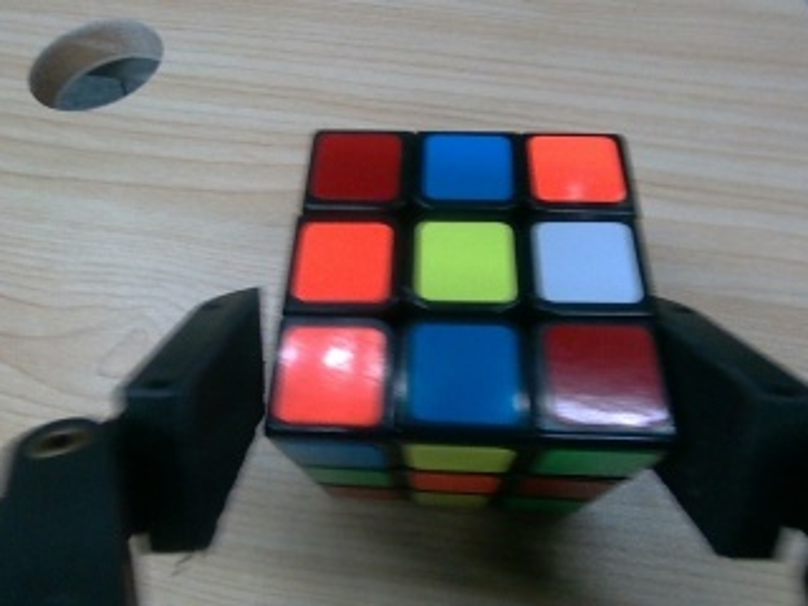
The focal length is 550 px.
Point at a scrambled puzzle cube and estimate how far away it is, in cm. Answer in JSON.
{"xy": [468, 395], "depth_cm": 7.1}
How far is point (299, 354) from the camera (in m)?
0.07
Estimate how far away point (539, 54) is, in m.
0.19
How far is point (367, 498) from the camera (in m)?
0.12
